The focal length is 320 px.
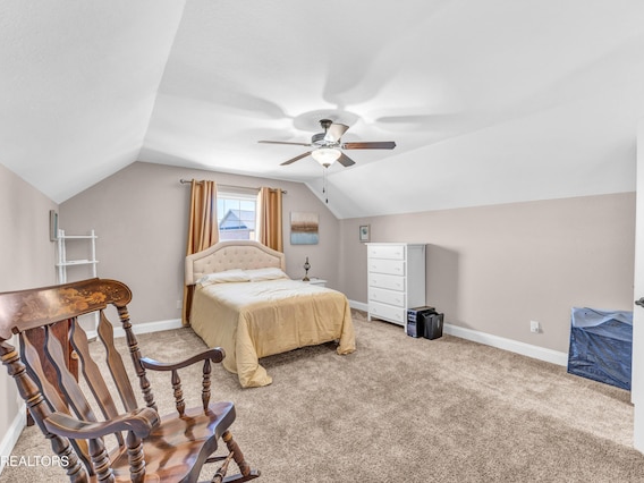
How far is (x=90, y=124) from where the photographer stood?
2185 millimetres

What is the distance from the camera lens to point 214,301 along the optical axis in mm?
3779

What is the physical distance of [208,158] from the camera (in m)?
4.29

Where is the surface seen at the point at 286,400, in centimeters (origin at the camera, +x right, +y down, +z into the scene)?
(-29, 133, 265)

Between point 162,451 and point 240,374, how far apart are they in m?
1.58

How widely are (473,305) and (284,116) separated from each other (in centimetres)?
328

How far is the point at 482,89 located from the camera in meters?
2.28

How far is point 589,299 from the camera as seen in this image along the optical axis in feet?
10.1

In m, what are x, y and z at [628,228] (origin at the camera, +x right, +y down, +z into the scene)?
(2.83, -0.12, 2.82)

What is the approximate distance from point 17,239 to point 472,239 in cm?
451

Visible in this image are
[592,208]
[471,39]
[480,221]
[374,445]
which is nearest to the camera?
[471,39]

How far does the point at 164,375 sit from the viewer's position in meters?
3.15

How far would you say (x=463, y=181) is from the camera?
386 centimetres

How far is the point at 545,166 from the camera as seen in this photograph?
3.09m

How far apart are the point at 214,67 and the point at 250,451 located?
2490 millimetres

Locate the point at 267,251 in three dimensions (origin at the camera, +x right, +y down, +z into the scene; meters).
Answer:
(-0.93, 0.16, 5.39)

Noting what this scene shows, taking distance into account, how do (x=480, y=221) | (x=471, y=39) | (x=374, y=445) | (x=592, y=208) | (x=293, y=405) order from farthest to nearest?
(x=480, y=221)
(x=592, y=208)
(x=293, y=405)
(x=374, y=445)
(x=471, y=39)

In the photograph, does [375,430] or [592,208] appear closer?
[375,430]

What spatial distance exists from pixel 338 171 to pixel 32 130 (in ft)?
12.4

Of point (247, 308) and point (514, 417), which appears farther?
point (247, 308)

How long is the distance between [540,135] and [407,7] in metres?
2.08

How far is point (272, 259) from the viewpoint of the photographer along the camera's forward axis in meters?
5.42

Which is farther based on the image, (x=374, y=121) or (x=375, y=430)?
(x=374, y=121)
